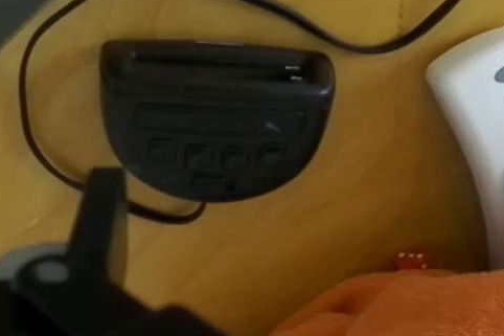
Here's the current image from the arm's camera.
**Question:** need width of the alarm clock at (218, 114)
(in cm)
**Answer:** 9.2

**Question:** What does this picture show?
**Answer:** A black, rounded device with buttons and a cord lies on a wooden surface, with something orange and something white partly in view at the edges.

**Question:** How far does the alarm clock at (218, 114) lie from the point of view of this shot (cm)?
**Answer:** 31.1

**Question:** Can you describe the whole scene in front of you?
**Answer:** A black half-round device, which looks like a small clock, sits on a light wooden surface with a thin black cord running around it. A soft-looking orange item is at the bottom right and a smooth white object is at the right edge. Part of your dark gripper shows at the bottom left.

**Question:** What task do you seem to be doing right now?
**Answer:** It isn't clear from this one picture, but I may be about to reach for something on the wooden surface.

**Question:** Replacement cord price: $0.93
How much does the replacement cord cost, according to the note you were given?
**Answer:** The replacement cord costs $0.93.

